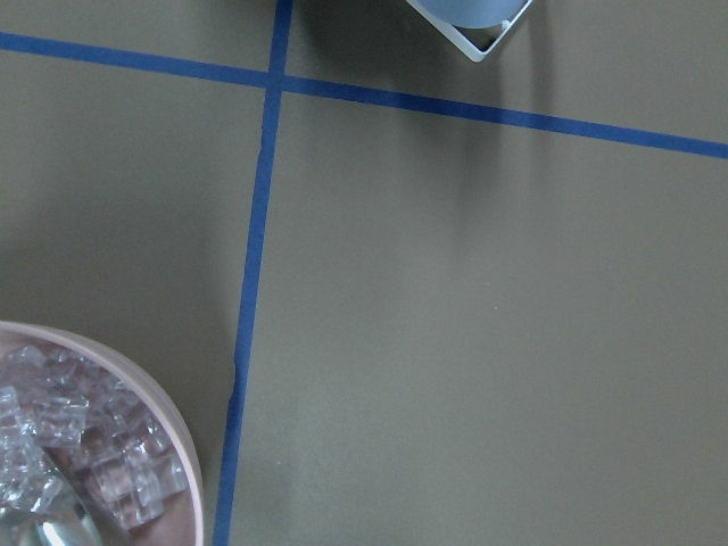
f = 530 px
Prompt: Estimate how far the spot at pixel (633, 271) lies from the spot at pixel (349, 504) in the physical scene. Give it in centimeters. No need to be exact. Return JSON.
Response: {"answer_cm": 25}

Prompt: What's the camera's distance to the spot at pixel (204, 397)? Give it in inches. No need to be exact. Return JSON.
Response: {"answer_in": 13}

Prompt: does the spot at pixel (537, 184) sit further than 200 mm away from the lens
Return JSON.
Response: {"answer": true}

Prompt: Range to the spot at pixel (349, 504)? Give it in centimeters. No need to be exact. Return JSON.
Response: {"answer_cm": 35}

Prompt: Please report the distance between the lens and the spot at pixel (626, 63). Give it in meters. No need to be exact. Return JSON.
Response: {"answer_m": 0.35}

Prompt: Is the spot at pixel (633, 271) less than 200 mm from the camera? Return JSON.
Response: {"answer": false}

